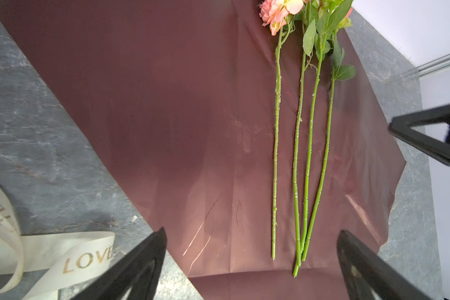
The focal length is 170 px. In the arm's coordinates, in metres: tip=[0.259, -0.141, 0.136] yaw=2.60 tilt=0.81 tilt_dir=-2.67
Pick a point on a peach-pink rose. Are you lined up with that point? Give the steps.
Peach-pink rose: pixel (280, 4)
Going straight down, the gripper lands at: (192, 210)
Offset right in the picture ≈ 0.100 m
Offset up in the picture ≈ 0.270 m
Picture right, in the arm's axes = (cos(yaw), sin(yaw)) = (cos(2.60), sin(2.60)) = (-0.857, 0.516)
Picture up, in the arm's axes = (-sin(yaw), cos(yaw)) = (-0.516, -0.857)
Move = offset right × picture right + offset up × picture up = 0.100 × (-0.857, 0.516) + 0.270 × (-0.516, -0.857) = (-0.225, -0.180) m
Target = tip + move = (0.259, -0.141) + (-0.225, -0.180) = (0.034, -0.321) m
Distance to move = √((-0.225)² + (-0.180)²) = 0.288 m
Lined up (within 0.02 m)? 0.288 ≥ 0.02, so no
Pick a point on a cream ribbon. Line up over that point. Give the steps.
Cream ribbon: pixel (75, 255)
Going straight down, the gripper lands at: (192, 210)
Offset right in the picture ≈ -0.092 m
Offset up in the picture ≈ -0.020 m
Picture right, in the arm's axes = (cos(yaw), sin(yaw)) = (cos(2.60), sin(2.60)) = (-0.857, 0.516)
Picture up, in the arm's axes = (-sin(yaw), cos(yaw)) = (-0.516, -0.857)
Move = offset right × picture right + offset up × picture up = -0.092 × (-0.857, 0.516) + (-0.020) × (-0.516, -0.857) = (0.089, -0.030) m
Target = tip + move = (0.259, -0.141) + (0.089, -0.030) = (0.348, -0.171) m
Distance to move = √(0.089² + (-0.030)²) = 0.094 m
Already lined up (within 0.02 m)? 0.094 ≥ 0.02, so no
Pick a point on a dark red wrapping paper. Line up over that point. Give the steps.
Dark red wrapping paper: pixel (155, 67)
Going straight down, the gripper lands at: (192, 210)
Offset right in the picture ≈ -0.052 m
Offset up in the picture ≈ 0.156 m
Picture right, in the arm's axes = (cos(yaw), sin(yaw)) = (cos(2.60), sin(2.60)) = (-0.857, 0.516)
Picture up, in the arm's axes = (-sin(yaw), cos(yaw)) = (-0.516, -0.857)
Move = offset right × picture right + offset up × picture up = -0.052 × (-0.857, 0.516) + 0.156 × (-0.516, -0.857) = (-0.036, -0.161) m
Target = tip + move = (0.259, -0.141) + (-0.036, -0.161) = (0.223, -0.302) m
Distance to move = √((-0.036)² + (-0.161)²) = 0.165 m
Already lined up (within 0.02 m)? 0.165 ≥ 0.02, so no
